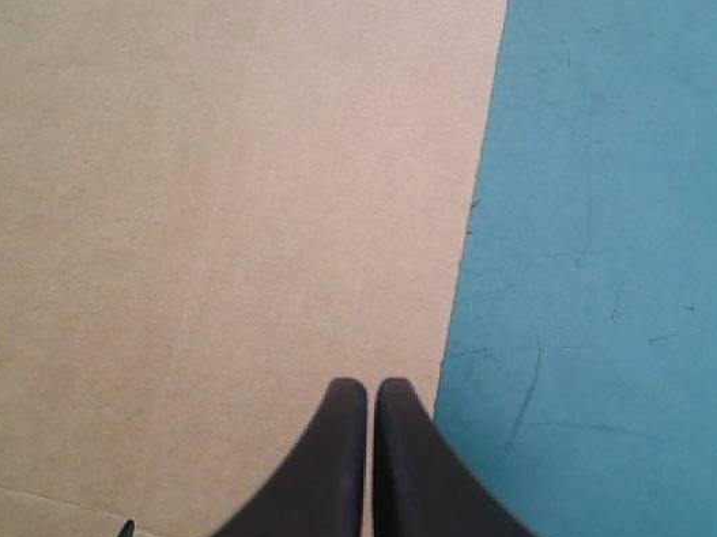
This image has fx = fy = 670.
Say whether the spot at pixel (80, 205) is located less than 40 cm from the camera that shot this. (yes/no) Yes
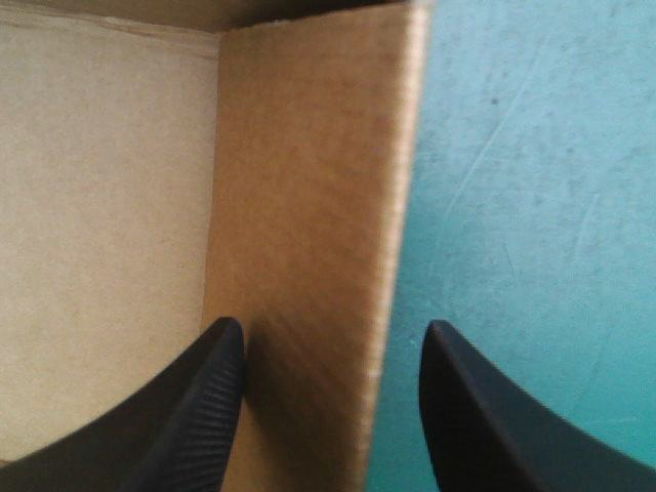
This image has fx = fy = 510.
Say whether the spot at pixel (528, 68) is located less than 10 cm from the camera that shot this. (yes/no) No
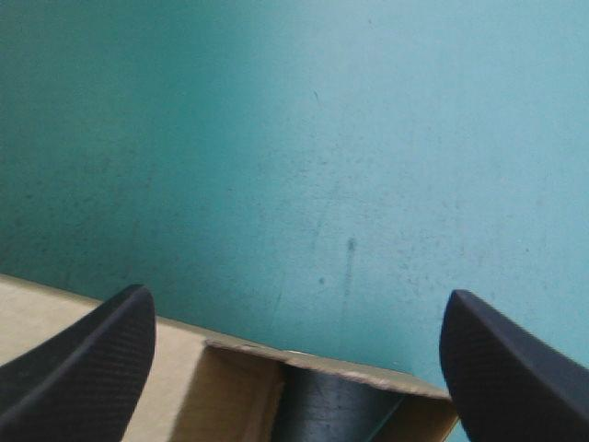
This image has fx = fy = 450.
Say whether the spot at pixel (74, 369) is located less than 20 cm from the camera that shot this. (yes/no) Yes
